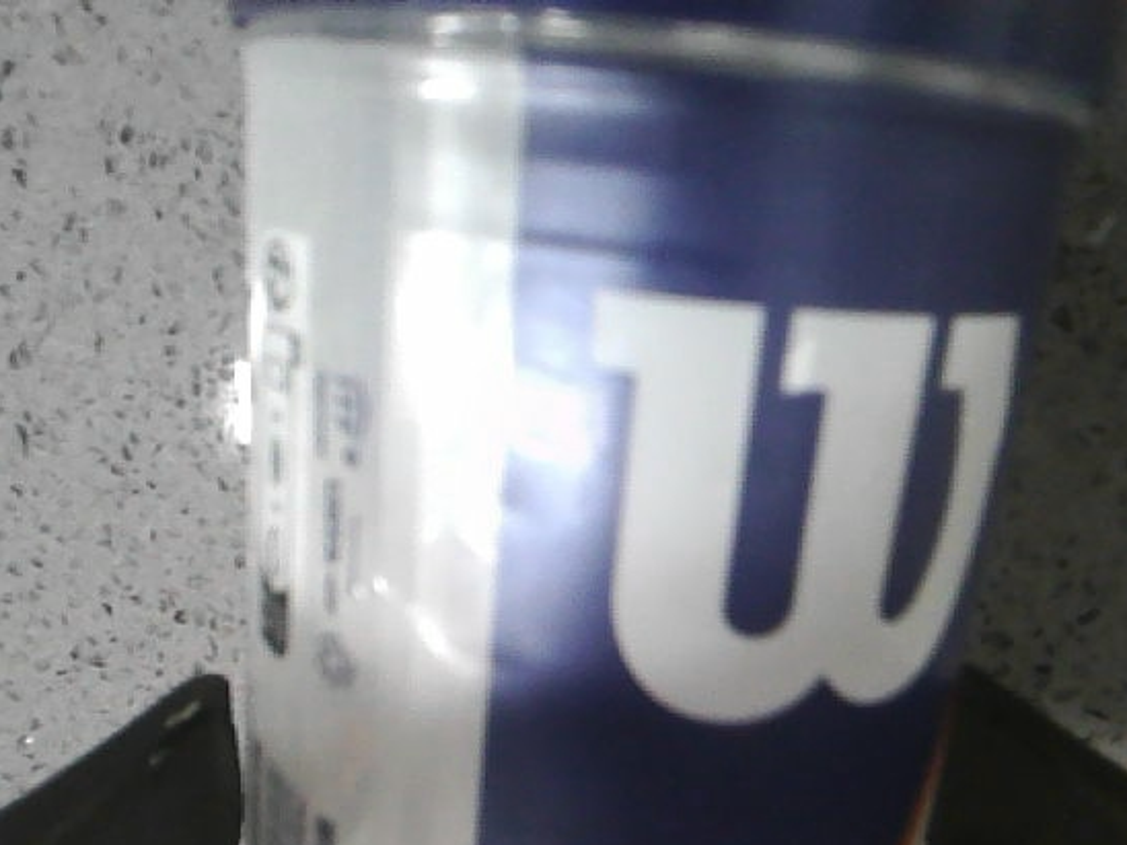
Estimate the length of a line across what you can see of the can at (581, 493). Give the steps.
True size ≈ 6.3 cm
Edge pixels: (251, 493), (988, 493)
Size in pixels = 988 - 251 = 737 px
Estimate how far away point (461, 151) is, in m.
0.07
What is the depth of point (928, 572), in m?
0.08
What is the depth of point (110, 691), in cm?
17.2
